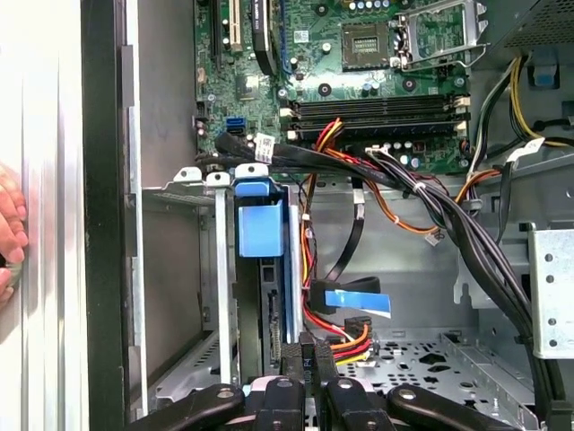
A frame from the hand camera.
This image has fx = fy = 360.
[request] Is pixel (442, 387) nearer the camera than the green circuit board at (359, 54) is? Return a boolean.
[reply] true
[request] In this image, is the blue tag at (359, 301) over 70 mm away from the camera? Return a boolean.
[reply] true
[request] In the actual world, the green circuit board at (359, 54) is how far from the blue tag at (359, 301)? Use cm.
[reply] 25.9 cm
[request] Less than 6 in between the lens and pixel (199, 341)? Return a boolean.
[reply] false
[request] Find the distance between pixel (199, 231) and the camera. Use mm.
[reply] 342 mm
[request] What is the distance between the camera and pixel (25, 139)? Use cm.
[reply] 36.8 cm
